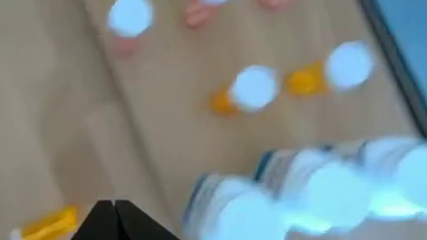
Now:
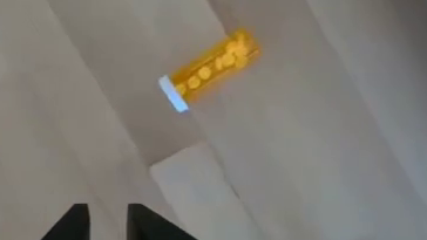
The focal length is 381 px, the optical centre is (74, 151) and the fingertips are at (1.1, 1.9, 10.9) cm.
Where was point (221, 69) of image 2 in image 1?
[54, 232]
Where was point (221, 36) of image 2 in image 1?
[59, 206]
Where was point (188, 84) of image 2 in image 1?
[31, 238]
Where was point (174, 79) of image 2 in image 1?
[23, 232]
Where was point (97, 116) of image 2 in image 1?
out of view
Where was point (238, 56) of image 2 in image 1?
[67, 225]
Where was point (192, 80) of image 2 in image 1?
[35, 235]
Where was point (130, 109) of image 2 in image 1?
out of view
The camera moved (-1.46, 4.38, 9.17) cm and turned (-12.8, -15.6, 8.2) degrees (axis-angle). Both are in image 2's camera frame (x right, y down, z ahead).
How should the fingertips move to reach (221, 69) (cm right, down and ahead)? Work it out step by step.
Same point in image 1: (54, 232)
Lens distortion: small
Without the rotation = (54, 232) rotated by (12.8, 15.6, -8.2) degrees = (164, 141)
Shift in y = 141 - 69 = 72 px
Pixels from centre = 141 - 151 = -10 px
Depth = (focal length * move down - pixels from centre * move ahead) / shift = (381 * 4.38 - (-10) * 9.17) / 72 = (1668.78 - (-91.7)) / 72 = 1760.48 / 72 = 24.5 cm
Right of the camera = (x - centre x) * depth / focal length = (221 - 74) * 24.5 / 381 = 9.5 cm
Down from the camera = (y - centre y) * depth / focal length = (69 - 151) * 24.5 / 381 = -5.3 cm
Offset = (right, down, depth) - fingertips = (9.5, -5.3, 24.5) - (1.1, 1.9, 10.9) = (8.4, -7.2, 13.6) cm
Between the fingers? no
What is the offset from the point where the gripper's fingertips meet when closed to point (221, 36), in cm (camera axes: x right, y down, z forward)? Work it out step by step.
Same point in image 1: (59, 206)
Lens distortion: small
Without the rotation = (59, 206) rotated by (12.8, 15.6, -8.2) degrees = (166, 115)
Shift in y = 115 - 36 = 79 px
Pixels from centre = 115 - 151 = -36 px
Depth = (focal length * move down - pixels from centre * move ahead) / shift = (381 * 4.38 - (-36) * 9.17) / 79 = (1668.78 - (-330.12)) / 79 = 1998.9 / 79 = 25.3 cm
Right of the camera = (x - centre x) * depth / focal length = (221 - 74) * 25.3 / 381 = 9.8 cm
Down from the camera = (y - centre y) * depth / focal length = (36 - 151) * 25.3 / 381 = -7.6 cm
Offset = (right, down, depth) - fingertips = (9.8, -7.6, 25.3) - (1.1, 1.9, 10.9) = (8.7, -9.5, 14.4) cm
Between the fingers? no
